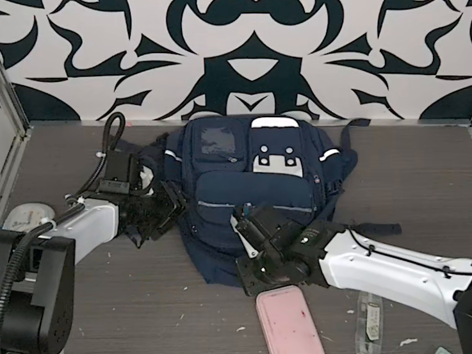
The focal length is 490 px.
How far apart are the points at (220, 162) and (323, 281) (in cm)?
51.0
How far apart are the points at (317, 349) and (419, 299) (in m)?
0.37
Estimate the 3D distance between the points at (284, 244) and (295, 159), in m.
0.44
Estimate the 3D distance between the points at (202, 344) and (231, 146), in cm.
44.8
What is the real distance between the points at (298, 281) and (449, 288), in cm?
20.0
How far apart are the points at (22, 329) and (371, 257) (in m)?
0.40
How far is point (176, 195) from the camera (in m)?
0.90
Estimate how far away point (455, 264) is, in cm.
52.4
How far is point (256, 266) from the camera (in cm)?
77.9
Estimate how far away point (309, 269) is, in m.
0.64
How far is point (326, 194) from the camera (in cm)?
104.1
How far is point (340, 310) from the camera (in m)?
0.92
